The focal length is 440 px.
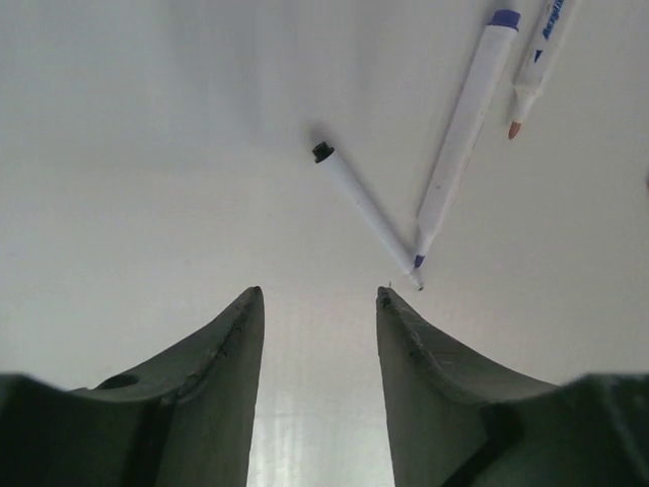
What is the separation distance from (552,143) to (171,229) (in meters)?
0.175

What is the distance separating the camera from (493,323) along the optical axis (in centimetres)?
22.8

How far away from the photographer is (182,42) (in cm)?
16.6

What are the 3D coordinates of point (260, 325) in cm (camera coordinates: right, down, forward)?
(-2.0, 2.5, 13.4)

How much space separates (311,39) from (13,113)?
0.120m

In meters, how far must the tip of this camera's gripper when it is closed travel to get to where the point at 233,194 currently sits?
0.067

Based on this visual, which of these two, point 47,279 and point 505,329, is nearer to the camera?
point 47,279

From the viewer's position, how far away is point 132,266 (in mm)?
194

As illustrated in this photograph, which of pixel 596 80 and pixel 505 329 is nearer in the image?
pixel 596 80

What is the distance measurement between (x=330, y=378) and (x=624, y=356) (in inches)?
6.70

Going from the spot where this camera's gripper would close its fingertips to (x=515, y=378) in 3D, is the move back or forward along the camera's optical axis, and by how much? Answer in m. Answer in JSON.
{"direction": "back", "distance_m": 0.074}

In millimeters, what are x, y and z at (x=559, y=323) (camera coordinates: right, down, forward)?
(127, 43, 233)

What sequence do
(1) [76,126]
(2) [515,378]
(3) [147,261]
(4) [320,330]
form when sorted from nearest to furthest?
(2) [515,378]
(1) [76,126]
(3) [147,261]
(4) [320,330]

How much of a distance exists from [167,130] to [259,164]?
1.54 inches

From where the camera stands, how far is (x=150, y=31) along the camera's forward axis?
16.4 cm

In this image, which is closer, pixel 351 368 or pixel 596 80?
pixel 596 80

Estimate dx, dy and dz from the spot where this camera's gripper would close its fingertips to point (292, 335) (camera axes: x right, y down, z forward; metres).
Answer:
(-0.014, 0.027, 0.067)

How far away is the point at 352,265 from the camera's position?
0.207 meters

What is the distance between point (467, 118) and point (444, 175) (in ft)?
0.083

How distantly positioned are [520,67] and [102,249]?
0.196 metres

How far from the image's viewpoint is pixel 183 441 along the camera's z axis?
63 mm

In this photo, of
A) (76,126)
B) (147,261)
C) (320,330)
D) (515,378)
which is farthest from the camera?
(320,330)

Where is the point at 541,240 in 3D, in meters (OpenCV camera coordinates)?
(0.107, -0.001, 0.214)

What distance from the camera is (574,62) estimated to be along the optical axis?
186 mm

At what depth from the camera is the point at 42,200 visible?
18.0 cm

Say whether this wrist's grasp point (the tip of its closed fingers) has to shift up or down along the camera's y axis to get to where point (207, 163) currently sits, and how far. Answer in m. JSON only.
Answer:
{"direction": "up", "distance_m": 0.052}

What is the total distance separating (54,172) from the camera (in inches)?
6.97
